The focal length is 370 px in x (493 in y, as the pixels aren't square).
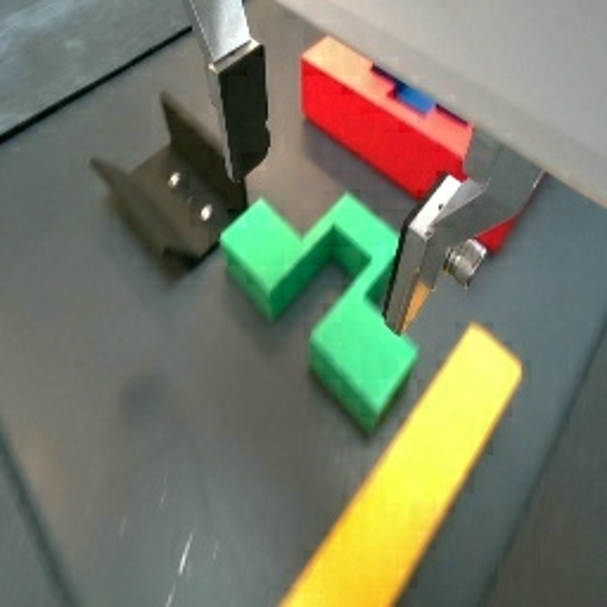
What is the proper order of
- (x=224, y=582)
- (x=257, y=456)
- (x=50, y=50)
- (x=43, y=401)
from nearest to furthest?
1. (x=224, y=582)
2. (x=257, y=456)
3. (x=43, y=401)
4. (x=50, y=50)

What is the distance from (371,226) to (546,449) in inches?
6.75

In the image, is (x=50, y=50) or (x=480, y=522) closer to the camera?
(x=480, y=522)

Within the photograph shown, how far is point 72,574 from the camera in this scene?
0.729 feet

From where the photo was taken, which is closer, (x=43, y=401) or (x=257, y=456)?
(x=257, y=456)

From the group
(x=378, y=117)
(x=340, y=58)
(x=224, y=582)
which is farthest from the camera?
(x=340, y=58)

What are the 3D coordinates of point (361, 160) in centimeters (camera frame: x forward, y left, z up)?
(38.2, -6.7, 11.1)

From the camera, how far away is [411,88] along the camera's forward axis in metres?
0.360

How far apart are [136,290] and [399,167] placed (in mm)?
254

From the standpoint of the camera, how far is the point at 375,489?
205 mm

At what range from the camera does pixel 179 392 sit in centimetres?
27.3

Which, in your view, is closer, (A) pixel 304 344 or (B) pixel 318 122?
(A) pixel 304 344

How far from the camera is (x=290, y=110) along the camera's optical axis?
424 mm

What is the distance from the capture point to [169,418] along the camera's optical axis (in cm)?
26.4

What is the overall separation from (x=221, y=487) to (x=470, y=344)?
17.9cm

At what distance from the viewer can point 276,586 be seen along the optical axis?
0.217 metres

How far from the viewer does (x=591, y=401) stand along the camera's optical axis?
0.246 metres

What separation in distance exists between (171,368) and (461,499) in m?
0.214

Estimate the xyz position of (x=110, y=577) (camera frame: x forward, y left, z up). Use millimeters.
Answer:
(221, 113, -124)

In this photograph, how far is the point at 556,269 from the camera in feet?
1.035

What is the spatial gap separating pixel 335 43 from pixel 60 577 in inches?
16.05

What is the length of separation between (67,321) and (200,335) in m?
0.113

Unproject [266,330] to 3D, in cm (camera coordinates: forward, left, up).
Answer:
(29.5, 2.4, -1.6)
